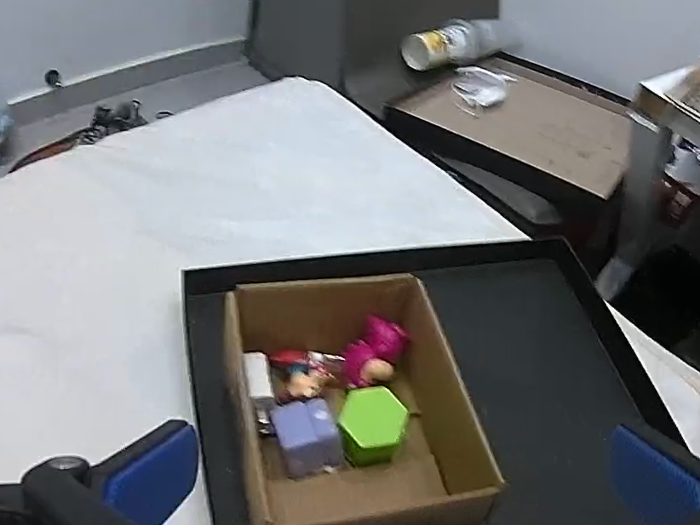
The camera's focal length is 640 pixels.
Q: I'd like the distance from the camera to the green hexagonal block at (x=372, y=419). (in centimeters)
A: About 46.6 cm.
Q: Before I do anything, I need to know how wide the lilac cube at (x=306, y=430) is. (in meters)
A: About 0.045 m.
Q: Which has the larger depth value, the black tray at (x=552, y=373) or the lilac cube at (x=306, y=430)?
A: The black tray.
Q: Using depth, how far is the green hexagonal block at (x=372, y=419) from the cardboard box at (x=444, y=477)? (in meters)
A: About 0.076 m.
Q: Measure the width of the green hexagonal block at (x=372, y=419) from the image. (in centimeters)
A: About 4.9 cm.
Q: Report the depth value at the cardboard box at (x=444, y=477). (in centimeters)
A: About 48.1 cm.
